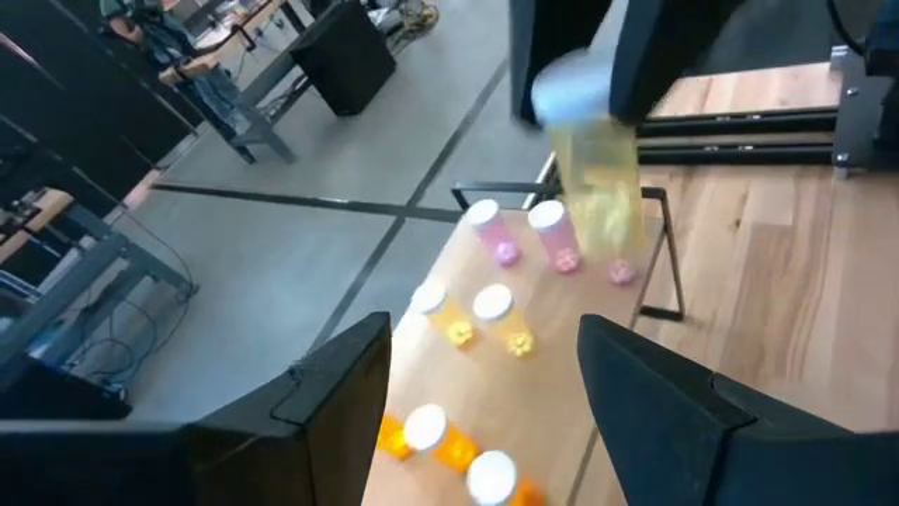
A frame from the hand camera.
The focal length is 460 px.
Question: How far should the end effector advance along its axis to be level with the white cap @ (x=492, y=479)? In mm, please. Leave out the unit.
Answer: 82

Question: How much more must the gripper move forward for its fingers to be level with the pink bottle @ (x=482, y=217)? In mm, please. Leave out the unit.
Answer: 260

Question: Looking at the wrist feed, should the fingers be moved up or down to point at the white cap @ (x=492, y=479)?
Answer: down

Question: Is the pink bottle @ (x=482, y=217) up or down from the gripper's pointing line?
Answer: down

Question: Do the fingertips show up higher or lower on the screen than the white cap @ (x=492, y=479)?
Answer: higher

